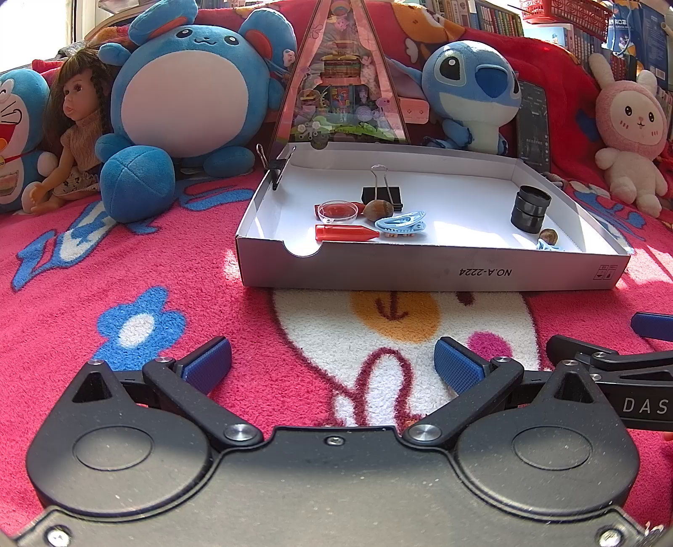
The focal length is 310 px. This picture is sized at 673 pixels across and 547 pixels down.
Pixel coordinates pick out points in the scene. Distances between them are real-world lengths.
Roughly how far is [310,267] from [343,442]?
0.400 feet

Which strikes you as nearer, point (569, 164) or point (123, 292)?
point (123, 292)

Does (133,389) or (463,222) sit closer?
(133,389)

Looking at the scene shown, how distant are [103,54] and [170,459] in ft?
1.340

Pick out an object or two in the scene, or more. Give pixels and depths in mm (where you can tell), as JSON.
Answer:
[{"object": "clear round dish", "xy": [337, 211]}, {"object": "shallow white cardboard tray", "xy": [421, 274], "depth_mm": 176}, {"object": "red bullet-shaped cap", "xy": [345, 232], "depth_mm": 222}, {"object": "light blue hair clip", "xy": [402, 222], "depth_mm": 230}, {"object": "pink blanket", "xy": [261, 320], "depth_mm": 166}, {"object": "black binder clip", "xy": [382, 195], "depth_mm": 265}]

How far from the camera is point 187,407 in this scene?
0.065 meters

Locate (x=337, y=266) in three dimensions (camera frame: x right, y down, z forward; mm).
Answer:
(1, 1, 172)

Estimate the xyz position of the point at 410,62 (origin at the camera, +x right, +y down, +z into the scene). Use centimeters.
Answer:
(11.3, -30.2, 38.8)

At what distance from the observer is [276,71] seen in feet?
1.095

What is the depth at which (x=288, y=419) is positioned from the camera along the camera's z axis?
120mm

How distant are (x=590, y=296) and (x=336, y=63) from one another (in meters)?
0.354

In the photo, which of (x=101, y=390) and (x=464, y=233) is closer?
(x=101, y=390)

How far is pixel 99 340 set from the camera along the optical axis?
0.141m

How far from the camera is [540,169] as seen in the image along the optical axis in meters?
0.419

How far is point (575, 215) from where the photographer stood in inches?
9.57

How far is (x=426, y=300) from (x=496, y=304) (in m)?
0.047

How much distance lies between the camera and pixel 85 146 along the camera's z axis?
0.300m

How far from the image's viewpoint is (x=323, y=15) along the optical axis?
0.267 metres
